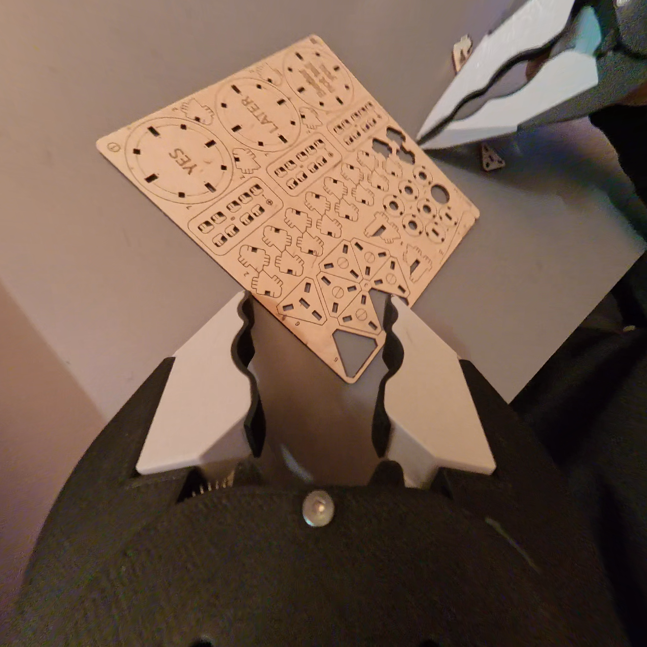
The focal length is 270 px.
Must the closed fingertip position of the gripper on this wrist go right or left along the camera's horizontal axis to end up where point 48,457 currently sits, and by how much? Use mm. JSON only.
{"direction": "left", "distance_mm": 114}

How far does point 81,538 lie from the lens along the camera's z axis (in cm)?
4.9

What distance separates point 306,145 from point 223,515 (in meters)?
0.21

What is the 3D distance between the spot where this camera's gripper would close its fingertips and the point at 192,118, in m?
0.13

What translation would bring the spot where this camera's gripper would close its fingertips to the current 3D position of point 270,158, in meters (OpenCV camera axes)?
(-0.034, -0.090, 0.020)

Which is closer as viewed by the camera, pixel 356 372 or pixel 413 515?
pixel 413 515

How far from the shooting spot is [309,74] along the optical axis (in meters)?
0.20

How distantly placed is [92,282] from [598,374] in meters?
0.34

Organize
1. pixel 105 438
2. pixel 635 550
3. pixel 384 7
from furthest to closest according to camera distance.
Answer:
pixel 384 7
pixel 635 550
pixel 105 438

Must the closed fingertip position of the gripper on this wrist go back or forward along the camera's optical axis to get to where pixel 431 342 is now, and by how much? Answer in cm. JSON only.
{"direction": "back", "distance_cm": 5.4}

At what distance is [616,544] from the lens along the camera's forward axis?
0.14m

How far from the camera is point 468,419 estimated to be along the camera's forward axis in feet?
0.23

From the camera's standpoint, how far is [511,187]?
0.816ft

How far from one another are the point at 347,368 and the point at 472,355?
0.10 m

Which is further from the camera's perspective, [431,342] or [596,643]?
[431,342]

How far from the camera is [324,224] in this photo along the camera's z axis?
6.97 inches

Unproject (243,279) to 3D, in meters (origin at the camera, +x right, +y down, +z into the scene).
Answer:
(-0.045, -0.025, 0.152)

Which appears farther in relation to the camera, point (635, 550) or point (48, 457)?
point (635, 550)

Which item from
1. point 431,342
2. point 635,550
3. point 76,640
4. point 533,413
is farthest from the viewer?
point 533,413

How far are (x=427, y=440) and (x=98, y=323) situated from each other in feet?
0.48

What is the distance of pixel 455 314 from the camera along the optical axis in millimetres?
198

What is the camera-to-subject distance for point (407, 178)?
0.21 metres

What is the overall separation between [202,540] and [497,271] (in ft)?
0.83

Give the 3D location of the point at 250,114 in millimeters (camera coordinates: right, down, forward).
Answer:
(-47, -134, 174)

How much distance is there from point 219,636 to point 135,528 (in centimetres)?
2.5

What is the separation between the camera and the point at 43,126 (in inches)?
5.28

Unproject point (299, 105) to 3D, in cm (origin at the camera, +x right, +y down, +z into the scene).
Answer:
(-1.7, -15.1, 18.8)
